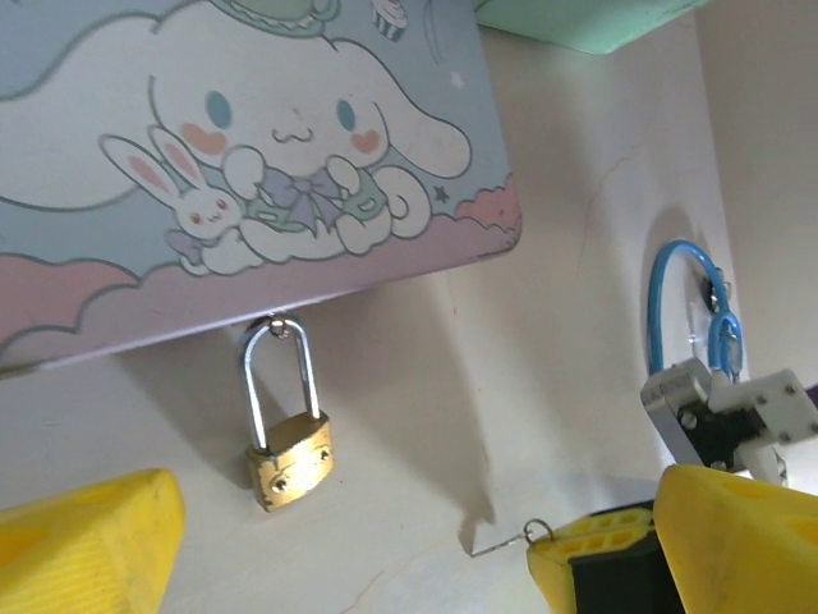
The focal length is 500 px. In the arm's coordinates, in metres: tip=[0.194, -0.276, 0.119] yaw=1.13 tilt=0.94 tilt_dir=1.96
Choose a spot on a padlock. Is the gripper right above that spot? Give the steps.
Padlock: at (290, 454)
Spot straight below the gripper: (208, 455)
Gap right in the picture ~ 0.019 m
Gap up in the picture ~ 0.000 m
Picture right, in the arm's axes = (cos(yaw), sin(yaw)) = (cos(1.13), sin(1.13)) = (0.427, 0.904)
Picture up, in the arm's axes = (-sin(yaw), cos(yaw)) = (-0.904, 0.427)
Move = gap right * picture right + gap up * picture up = 0.019 * (0.427, 0.904) + 0.000 * (-0.904, 0.427) = (0.008, 0.017) m
New position = tip + move = (0.194, -0.276) + (0.008, 0.017) = (0.202, -0.259) m
Length of the move = sqrt(0.008**2 + 0.017**2) = 0.019 m
Lined up (within 0.02 m)? 0.019 < 0.02, so yes
